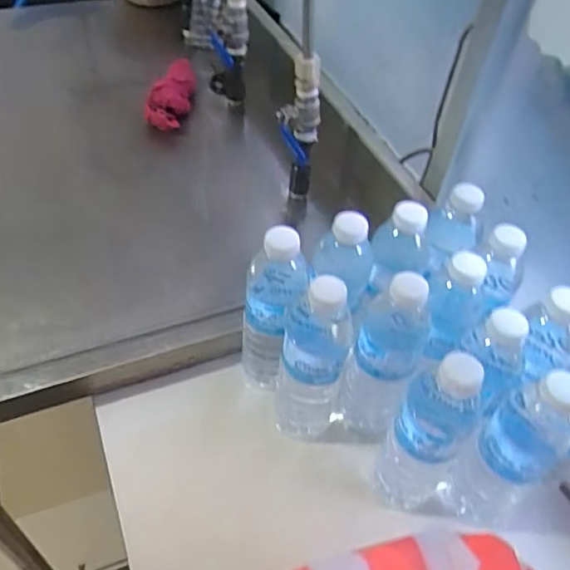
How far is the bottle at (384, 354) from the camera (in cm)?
55.2
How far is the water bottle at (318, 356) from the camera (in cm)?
55.1
